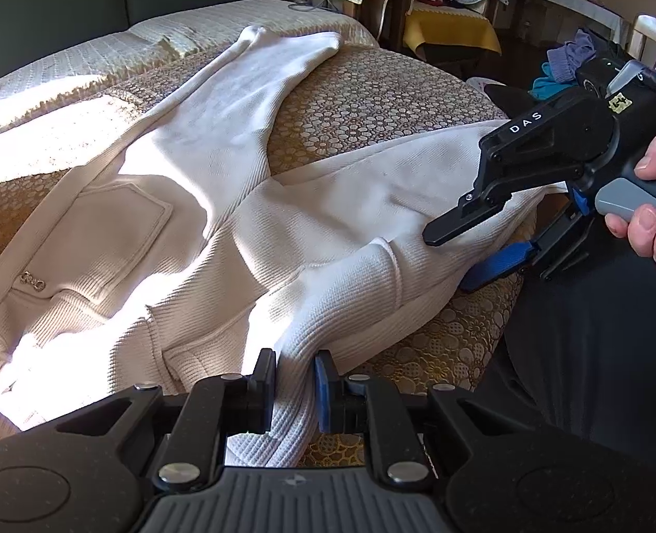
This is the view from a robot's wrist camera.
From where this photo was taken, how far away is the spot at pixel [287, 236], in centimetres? The depth is 28.1 centimetres.
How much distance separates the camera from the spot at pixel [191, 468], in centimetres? The depth is 5.9 centimetres.
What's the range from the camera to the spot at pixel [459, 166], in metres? 0.367 metres or so.
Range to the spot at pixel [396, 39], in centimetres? It's roughly 129.4 centimetres from the lens.
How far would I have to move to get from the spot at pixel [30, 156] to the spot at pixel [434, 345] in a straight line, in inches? 20.1 inches
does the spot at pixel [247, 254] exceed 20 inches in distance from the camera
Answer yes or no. no
